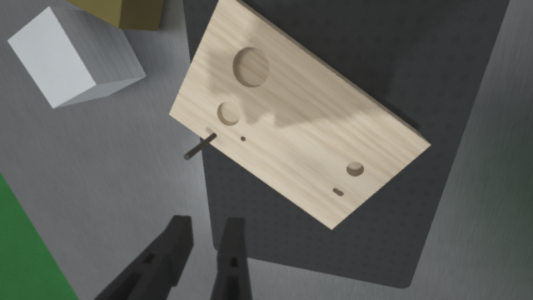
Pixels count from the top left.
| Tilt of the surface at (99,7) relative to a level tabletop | 0 deg |
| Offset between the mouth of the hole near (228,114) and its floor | 0.4 inches |
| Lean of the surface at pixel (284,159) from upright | 90 deg |
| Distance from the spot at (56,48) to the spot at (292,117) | 7.7 inches |
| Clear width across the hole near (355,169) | 0.5 inches |
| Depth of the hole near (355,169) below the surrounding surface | 0.4 inches |
